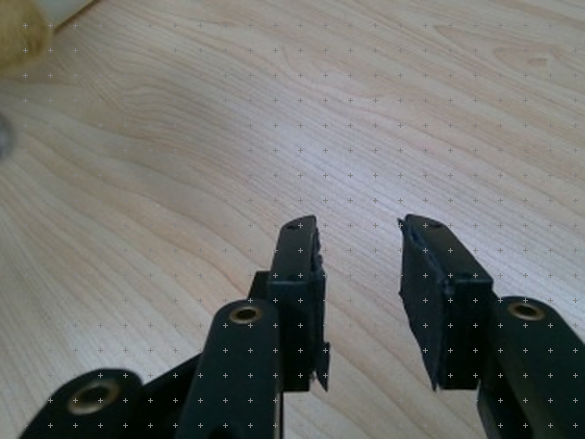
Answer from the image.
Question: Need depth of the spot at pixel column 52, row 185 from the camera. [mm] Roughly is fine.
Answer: 237 mm

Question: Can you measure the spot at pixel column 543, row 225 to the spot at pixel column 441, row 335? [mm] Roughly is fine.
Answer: 124 mm

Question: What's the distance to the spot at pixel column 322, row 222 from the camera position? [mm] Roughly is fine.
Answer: 187 mm

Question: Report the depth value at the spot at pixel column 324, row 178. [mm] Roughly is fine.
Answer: 199 mm

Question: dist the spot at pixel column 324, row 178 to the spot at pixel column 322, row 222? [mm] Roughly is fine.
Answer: 25 mm

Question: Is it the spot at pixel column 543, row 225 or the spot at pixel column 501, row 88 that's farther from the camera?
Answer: the spot at pixel column 501, row 88

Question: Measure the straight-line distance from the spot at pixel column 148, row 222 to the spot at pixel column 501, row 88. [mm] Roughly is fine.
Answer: 196 mm

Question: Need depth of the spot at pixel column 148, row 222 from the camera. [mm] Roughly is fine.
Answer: 210 mm

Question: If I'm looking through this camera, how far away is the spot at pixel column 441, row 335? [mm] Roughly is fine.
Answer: 72 mm

